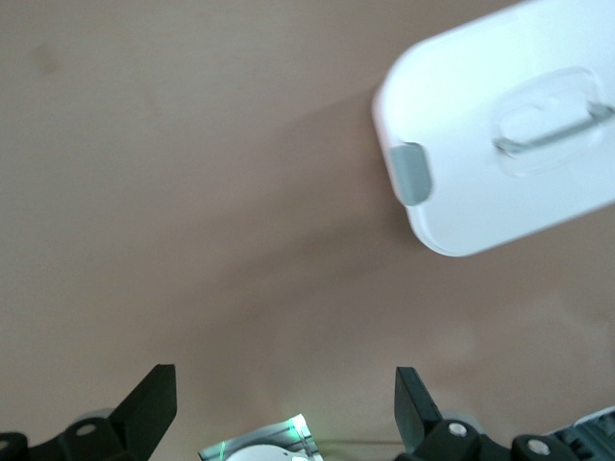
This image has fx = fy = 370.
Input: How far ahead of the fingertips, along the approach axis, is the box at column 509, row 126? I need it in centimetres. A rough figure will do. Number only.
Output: 24
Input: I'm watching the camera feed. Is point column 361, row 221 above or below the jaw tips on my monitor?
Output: above
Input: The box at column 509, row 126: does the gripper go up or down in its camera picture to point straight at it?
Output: up
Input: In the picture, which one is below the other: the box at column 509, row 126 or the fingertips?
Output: the fingertips
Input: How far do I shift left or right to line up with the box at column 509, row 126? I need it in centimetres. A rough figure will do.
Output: 22 to the right
